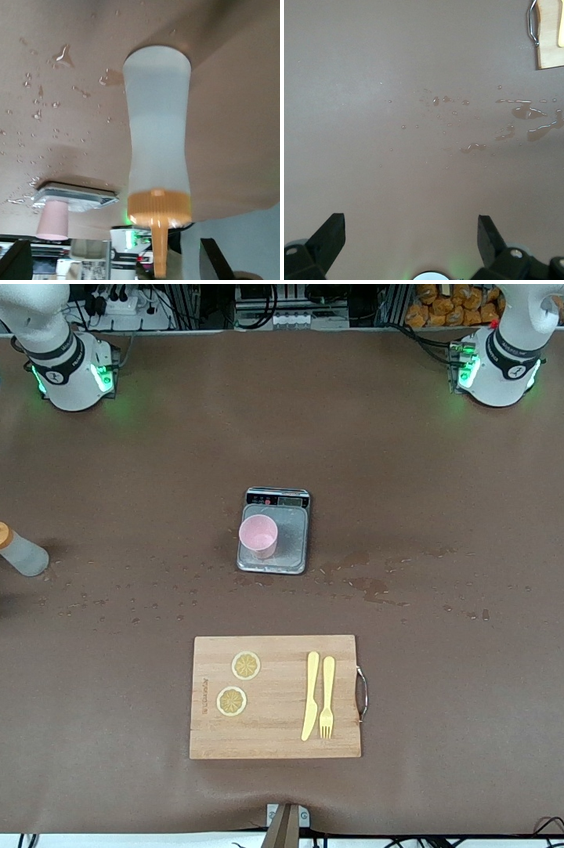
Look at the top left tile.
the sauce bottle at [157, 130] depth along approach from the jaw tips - 0.085 m.
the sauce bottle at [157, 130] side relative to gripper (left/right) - Right.
